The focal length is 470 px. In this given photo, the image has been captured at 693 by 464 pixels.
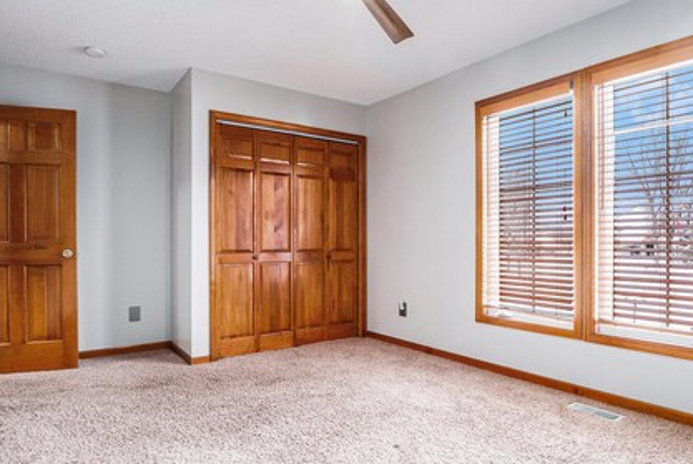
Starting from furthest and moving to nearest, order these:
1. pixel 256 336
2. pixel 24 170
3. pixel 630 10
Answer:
pixel 256 336, pixel 24 170, pixel 630 10

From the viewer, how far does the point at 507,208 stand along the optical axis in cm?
379

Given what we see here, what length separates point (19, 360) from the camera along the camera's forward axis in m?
3.70

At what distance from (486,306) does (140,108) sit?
3.70m

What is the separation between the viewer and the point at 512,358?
364 cm

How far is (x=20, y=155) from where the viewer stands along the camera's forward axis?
377cm

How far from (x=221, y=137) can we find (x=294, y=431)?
277 centimetres

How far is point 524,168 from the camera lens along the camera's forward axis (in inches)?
145

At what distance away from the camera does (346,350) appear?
14.9 feet

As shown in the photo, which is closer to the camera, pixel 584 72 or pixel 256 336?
pixel 584 72

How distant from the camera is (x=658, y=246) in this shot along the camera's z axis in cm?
287

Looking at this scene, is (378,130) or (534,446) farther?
(378,130)

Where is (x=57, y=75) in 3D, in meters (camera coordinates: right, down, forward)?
(-2.56, -1.37, 4.25)

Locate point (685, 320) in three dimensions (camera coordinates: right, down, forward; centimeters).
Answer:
(198, 52, 276)

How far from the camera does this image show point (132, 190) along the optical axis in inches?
178

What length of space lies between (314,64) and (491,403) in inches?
118

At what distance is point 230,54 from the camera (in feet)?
12.7

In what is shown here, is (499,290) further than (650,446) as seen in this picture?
Yes

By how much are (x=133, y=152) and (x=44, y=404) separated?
2.45 m

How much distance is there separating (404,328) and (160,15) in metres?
3.37

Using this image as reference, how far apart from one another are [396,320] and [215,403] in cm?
225

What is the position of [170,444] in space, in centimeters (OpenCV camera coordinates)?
(-90, 109, 238)

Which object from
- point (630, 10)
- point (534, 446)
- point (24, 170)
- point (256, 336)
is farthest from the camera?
point (256, 336)
